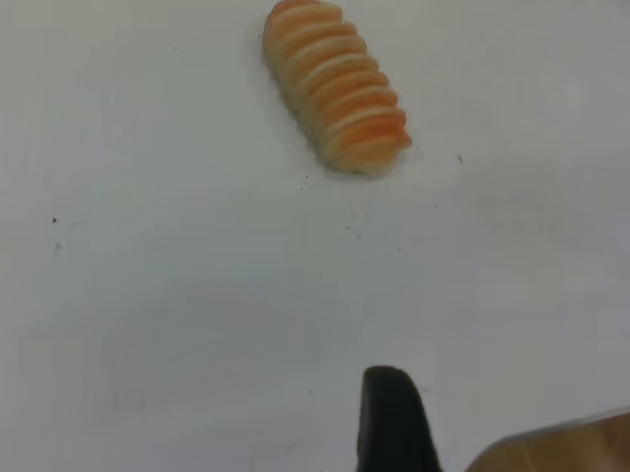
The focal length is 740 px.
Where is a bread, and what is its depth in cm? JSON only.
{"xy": [342, 101], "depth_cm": 47.5}
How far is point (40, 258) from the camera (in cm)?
47.8
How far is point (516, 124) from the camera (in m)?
0.512
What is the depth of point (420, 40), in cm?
55.1
